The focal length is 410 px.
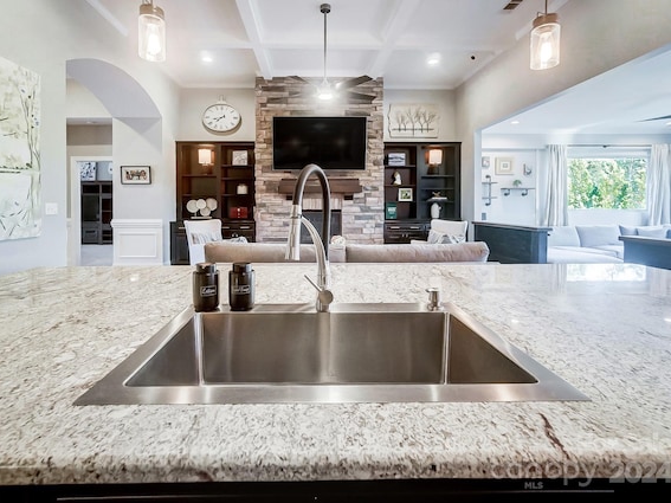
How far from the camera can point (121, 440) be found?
455 mm

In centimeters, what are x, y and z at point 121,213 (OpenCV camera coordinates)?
(-309, -54, 575)

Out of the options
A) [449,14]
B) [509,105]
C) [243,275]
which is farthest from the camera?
[509,105]

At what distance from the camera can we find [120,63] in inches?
167

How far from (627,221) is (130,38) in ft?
29.7

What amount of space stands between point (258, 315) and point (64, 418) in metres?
0.53

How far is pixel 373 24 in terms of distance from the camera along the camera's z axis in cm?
447

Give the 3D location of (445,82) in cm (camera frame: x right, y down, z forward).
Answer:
(173, -267, 650)

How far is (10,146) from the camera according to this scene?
2565 mm

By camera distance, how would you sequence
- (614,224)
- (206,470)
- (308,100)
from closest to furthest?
(206,470) → (308,100) → (614,224)

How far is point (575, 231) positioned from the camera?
734cm

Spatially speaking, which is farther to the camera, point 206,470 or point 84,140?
point 84,140

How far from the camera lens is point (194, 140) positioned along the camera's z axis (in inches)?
256

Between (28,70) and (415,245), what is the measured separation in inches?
120

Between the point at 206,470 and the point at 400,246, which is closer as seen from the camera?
the point at 206,470

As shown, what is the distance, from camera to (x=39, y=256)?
9.84 feet

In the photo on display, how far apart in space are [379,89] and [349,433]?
638 cm

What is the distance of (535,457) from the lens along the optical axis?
0.45 metres

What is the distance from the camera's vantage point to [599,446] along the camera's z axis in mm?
463

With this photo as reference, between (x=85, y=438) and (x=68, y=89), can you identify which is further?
(x=68, y=89)

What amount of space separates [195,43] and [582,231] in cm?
686

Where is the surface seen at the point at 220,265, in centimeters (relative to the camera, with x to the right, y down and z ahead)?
(-62, 8, 215)

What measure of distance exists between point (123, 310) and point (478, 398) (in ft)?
2.96
